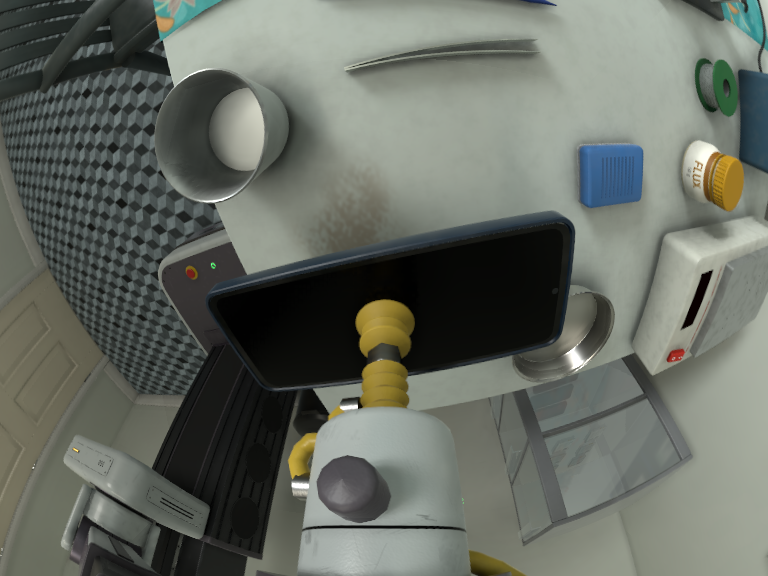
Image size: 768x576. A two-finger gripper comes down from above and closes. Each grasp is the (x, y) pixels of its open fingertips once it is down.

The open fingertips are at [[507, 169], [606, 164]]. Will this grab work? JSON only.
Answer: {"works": false, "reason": "finger_hits_object"}

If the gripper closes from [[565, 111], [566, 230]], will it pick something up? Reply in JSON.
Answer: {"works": false, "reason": "slips"}

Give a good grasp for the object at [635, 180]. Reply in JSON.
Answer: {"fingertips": [[606, 128], [606, 213]]}

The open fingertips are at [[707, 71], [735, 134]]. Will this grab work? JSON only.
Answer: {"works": false, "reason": "finger_hits_object"}

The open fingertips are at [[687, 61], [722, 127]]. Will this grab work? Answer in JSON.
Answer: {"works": true}

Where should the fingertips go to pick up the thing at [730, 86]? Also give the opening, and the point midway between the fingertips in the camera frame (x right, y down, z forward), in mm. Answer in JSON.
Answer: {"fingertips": [[705, 47], [714, 123]], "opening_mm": 75, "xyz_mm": [298, -184, 93]}

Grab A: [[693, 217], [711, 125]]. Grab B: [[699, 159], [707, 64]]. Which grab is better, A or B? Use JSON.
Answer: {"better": "A", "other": "finger_hits_object"}

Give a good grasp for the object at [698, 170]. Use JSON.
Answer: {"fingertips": [[699, 212], [713, 134]]}

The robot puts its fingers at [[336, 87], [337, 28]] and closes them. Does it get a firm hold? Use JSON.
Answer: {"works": false, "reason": "slips"}

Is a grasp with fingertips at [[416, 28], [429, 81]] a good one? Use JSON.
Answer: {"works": true}

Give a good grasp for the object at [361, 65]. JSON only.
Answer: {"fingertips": [[436, 30], [448, 74]]}

